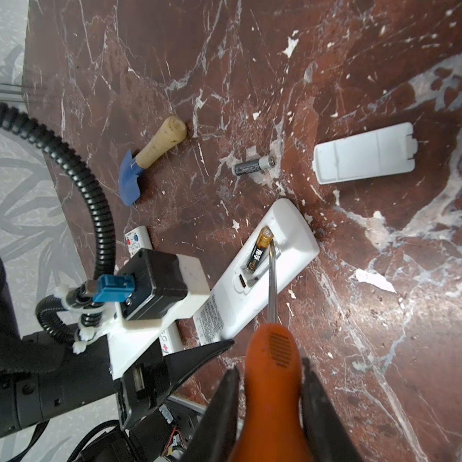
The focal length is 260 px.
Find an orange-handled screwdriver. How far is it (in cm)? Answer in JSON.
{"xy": [269, 356], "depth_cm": 9.2}
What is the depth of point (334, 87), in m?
0.17
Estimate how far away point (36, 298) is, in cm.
62.9
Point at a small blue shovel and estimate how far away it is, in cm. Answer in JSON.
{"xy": [146, 160], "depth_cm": 29.8}
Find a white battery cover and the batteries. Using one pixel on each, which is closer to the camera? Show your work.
White battery cover: at (365, 159), depth ≈ 16.1 cm
Batteries: at (253, 164), depth ≈ 21.8 cm
Depths: 16.1 < 21.8
Closer to the camera: white battery cover
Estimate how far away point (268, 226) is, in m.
0.19
